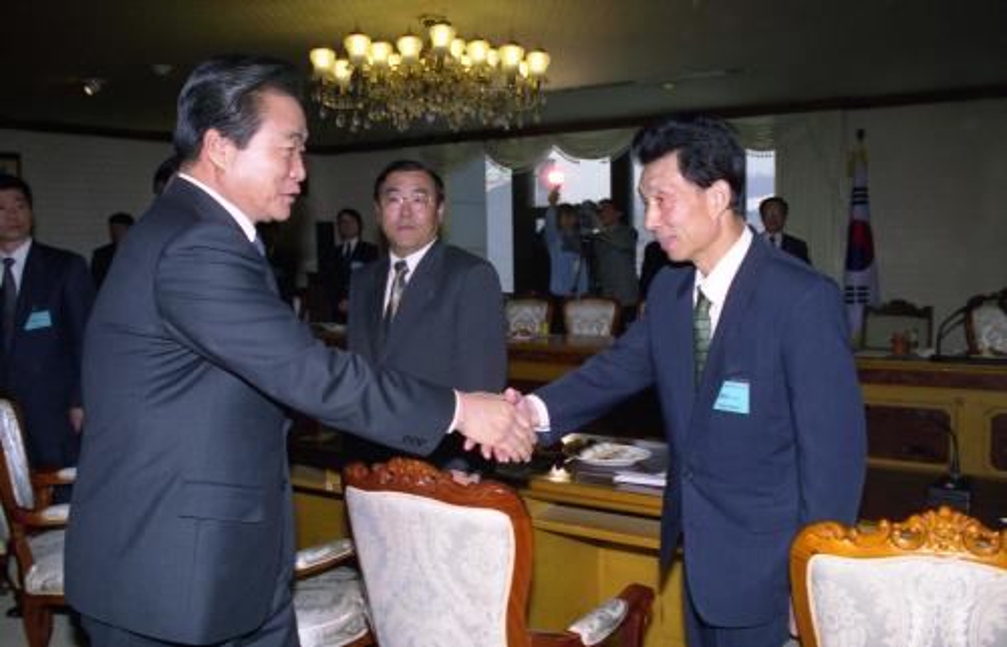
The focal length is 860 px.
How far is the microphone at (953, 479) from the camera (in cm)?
218.0
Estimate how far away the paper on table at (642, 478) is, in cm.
238.4
